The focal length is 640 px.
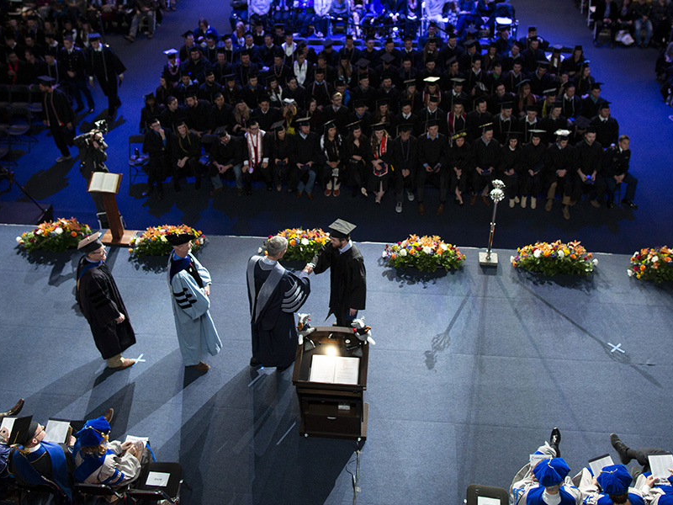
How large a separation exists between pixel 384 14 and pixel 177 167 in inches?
307

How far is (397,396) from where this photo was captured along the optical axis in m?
6.17

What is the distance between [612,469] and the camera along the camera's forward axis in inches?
173

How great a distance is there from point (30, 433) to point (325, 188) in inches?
253

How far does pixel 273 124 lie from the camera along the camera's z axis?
10236 mm

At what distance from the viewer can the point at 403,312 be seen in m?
7.29

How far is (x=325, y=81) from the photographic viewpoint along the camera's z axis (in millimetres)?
12286

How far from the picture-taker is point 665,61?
533 inches

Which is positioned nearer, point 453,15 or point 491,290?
point 491,290

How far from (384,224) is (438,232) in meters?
0.83

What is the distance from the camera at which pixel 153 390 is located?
6311mm

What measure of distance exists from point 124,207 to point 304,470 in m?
6.19

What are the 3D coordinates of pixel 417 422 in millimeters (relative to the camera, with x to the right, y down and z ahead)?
(753, 1578, 5899)

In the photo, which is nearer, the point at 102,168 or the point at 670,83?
the point at 102,168

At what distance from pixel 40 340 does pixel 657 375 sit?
650 centimetres

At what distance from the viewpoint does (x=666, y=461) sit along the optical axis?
16.0ft

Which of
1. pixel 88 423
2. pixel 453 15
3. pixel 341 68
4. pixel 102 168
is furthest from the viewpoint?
pixel 453 15

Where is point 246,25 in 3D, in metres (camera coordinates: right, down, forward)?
(-2.13, -5.36, 15.11)

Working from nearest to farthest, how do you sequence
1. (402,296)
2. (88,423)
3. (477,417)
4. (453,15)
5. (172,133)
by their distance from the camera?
(88,423)
(477,417)
(402,296)
(172,133)
(453,15)

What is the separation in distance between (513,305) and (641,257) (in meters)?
1.82

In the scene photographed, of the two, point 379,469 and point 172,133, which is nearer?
point 379,469

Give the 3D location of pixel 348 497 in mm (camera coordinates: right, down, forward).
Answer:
(101, 2018, 5249)

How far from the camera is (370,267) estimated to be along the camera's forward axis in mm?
8033
